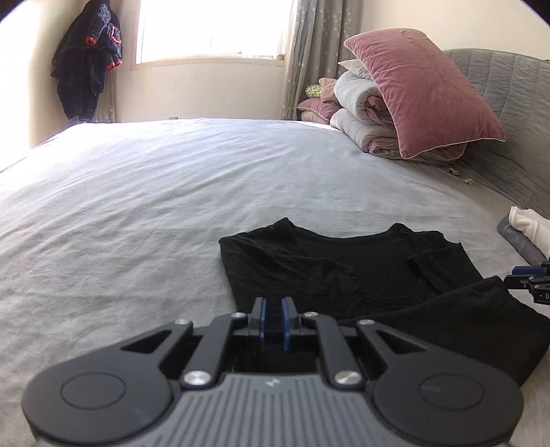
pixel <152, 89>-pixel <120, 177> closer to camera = pixel <120, 177>
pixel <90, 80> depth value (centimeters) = 135.3
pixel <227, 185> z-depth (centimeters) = 45.4
